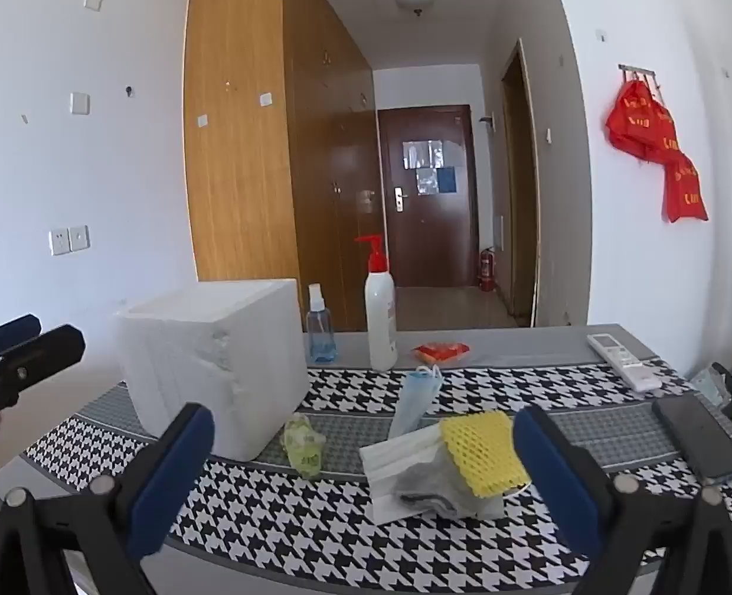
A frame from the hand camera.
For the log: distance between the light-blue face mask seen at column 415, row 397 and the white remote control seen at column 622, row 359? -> 34.4 cm
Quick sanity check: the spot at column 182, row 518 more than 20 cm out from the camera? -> yes
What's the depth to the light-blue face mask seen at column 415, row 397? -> 33.3 cm
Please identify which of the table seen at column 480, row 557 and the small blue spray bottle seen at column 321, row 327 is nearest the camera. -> the table
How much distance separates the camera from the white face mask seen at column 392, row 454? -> 31.4 cm
